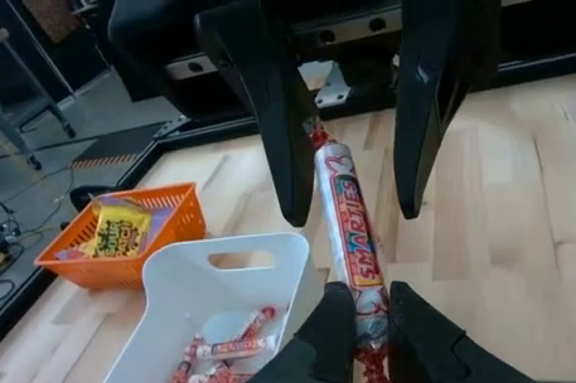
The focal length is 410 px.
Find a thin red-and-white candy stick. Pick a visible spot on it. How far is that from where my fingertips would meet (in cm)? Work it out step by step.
Where the fingertips would meet: at (365, 301), depth ≈ 11.0 cm
Thin red-and-white candy stick: at (347, 227), depth ≈ 11.7 cm
Ahead = object depth - fingertip depth = 11.7 - 11.0 = 0.7 cm
Right of the fingertips ≈ -0.4 cm
Down from the fingertips ≈ -2.0 cm
Total distance = √(ahead² + right² + down²) = √(0.7² + (-0.4)² + (-2.0)²) = 2.2 cm
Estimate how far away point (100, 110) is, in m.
4.223
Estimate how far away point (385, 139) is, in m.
0.490
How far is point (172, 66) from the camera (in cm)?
17.2
